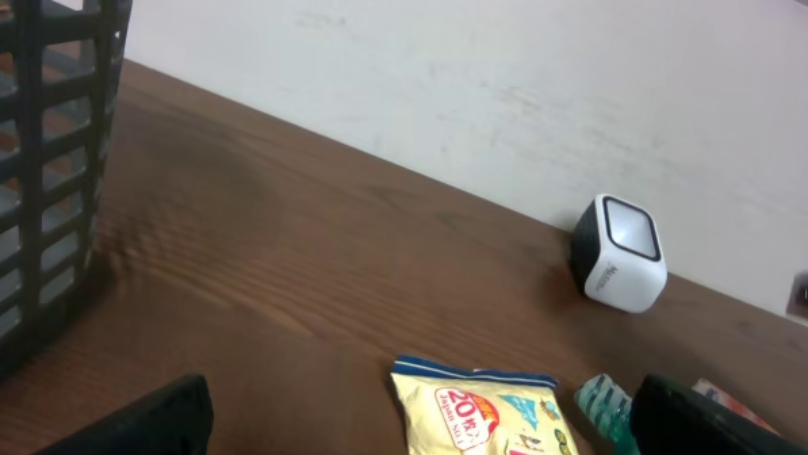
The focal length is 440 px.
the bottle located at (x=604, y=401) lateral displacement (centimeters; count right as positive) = 14.2
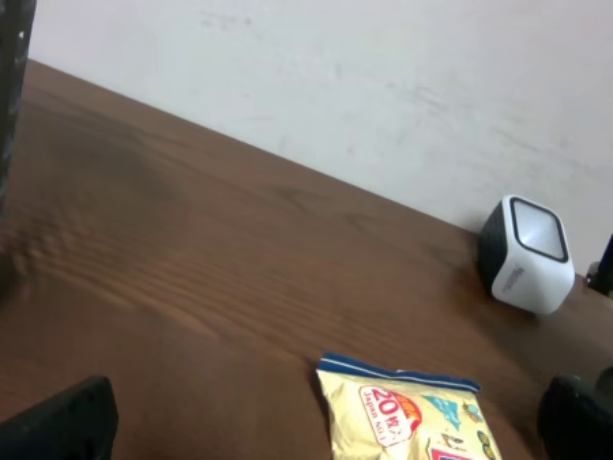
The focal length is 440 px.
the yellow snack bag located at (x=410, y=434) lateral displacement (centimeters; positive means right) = 5.3
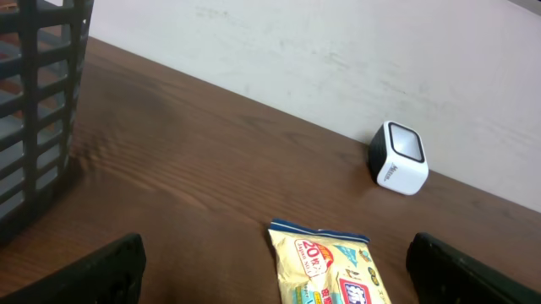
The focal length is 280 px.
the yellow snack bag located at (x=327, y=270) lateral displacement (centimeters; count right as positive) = 5.3
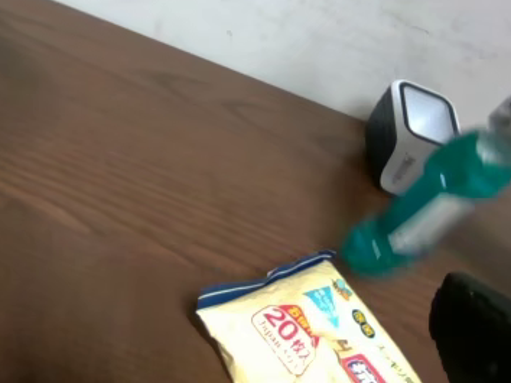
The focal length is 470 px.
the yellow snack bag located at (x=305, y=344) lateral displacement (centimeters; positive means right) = 5.8
